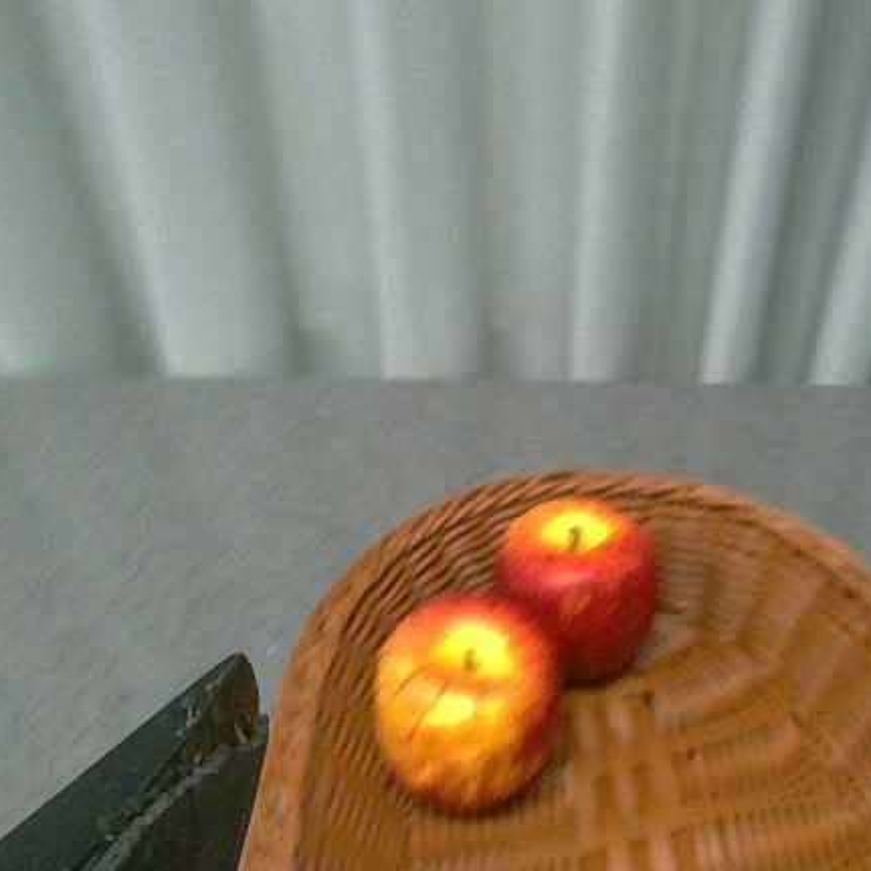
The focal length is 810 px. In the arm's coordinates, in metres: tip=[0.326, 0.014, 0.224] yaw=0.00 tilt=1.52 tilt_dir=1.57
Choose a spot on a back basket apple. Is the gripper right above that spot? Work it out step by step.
Back basket apple: at (578, 585)
Spot straight below the gripper: below the picture
Offset right in the picture ≈ 0.020 m
Offset up in the picture ≈ 0.166 m
Picture right, in the arm's axes = (cos(yaw), sin(yaw)) = (cos(0.00), sin(0.00)) = (1.000, 0.000)
Picture up, in the arm's axes = (-sin(yaw), cos(yaw)) = (0.000, 1.000)
Move = offset right · picture right + offset up · picture up = 0.020 · (1.000, 0.000) + 0.166 · (0.000, 1.000) = (0.020, 0.166) m
New position = tip + move = (0.326, 0.014) + (0.020, 0.166) = (0.346, 0.180) m
Distance to move = √(0.020² + 0.166²) = 0.167 m
Lined up (within 0.02 m)? 0.167 ≥ 0.02, so no
